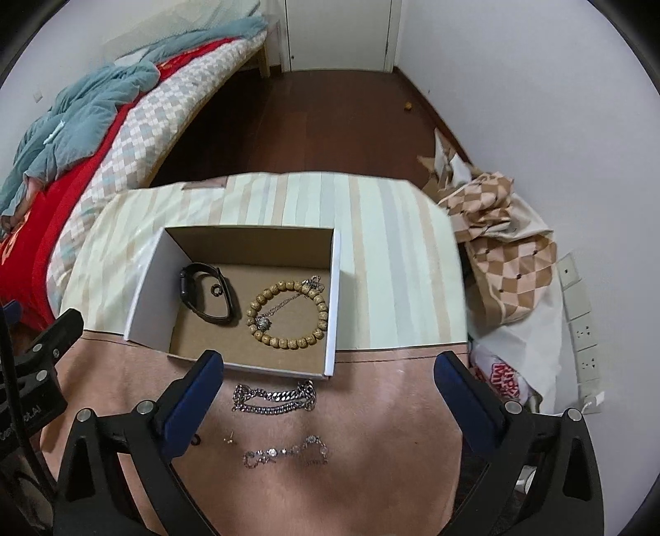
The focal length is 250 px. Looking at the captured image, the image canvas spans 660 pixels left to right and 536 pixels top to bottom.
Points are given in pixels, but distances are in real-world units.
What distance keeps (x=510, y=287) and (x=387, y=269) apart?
1.498ft

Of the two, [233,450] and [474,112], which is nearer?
[233,450]

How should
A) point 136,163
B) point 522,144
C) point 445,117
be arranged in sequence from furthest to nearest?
point 445,117 > point 522,144 > point 136,163

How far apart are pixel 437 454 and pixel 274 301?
0.750 feet

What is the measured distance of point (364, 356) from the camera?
0.233 meters

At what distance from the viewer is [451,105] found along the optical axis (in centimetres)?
96.3

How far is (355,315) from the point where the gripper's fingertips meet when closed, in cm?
12.4

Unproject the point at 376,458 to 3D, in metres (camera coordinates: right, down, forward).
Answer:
(0.044, 0.165, 0.189)

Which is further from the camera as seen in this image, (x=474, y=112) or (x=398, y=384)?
(x=474, y=112)

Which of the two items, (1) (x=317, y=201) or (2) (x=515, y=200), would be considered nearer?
(1) (x=317, y=201)

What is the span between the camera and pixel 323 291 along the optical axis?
25.8 cm

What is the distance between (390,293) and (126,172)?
0.566 m

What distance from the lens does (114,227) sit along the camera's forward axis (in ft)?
0.990

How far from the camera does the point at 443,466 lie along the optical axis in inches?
7.12

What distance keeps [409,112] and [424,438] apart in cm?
161.9

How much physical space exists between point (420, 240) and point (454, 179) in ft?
1.835

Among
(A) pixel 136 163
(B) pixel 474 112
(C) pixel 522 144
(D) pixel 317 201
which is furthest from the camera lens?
(B) pixel 474 112

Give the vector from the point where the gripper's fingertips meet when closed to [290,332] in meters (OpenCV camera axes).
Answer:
(-0.038, 0.014, 0.112)

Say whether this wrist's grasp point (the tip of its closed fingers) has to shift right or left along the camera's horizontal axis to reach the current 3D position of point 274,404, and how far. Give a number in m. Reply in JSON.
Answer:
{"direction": "left", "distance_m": 0.051}

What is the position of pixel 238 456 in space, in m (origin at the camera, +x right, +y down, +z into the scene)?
(-0.085, 0.167, 0.187)

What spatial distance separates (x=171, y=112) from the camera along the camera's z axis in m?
0.484

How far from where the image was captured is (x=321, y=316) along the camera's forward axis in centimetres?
24.2

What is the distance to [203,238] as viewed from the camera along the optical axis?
228mm

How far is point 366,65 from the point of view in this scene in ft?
5.072

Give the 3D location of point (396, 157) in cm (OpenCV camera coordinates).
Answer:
(30.9, -55.6, 102.9)

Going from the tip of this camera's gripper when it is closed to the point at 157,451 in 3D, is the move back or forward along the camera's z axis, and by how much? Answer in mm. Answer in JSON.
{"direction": "back", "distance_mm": 85}

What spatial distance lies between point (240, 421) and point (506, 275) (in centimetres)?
64.7
